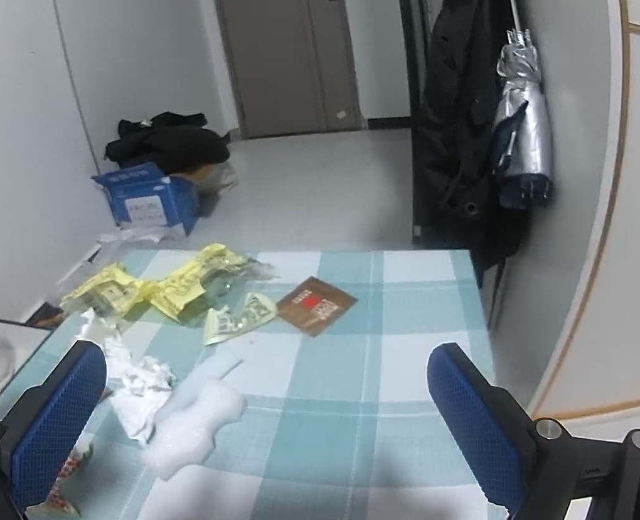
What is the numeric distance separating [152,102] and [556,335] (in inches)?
72.15

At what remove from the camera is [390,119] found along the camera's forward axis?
2402 millimetres

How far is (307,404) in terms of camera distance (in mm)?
280

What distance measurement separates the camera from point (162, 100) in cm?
170.8

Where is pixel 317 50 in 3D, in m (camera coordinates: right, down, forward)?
(0.014, -1.327, 2.217)

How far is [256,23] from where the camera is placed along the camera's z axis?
2.155 meters

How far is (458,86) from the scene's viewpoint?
44.3cm

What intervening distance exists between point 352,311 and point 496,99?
0.331 metres

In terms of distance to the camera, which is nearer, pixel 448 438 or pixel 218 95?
pixel 448 438

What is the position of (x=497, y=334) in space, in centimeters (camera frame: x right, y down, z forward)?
(35.1, 14.8, 69.4)

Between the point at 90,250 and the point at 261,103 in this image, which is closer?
the point at 90,250

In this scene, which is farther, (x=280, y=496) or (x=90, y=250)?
(x=90, y=250)

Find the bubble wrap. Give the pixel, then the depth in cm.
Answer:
(196, 416), 25.3 cm

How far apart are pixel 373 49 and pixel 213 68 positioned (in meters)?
1.063

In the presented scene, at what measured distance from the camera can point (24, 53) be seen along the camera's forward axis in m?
0.822

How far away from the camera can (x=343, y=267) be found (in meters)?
0.418

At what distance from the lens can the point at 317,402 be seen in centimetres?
28.0

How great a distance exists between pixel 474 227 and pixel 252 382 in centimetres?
36.5
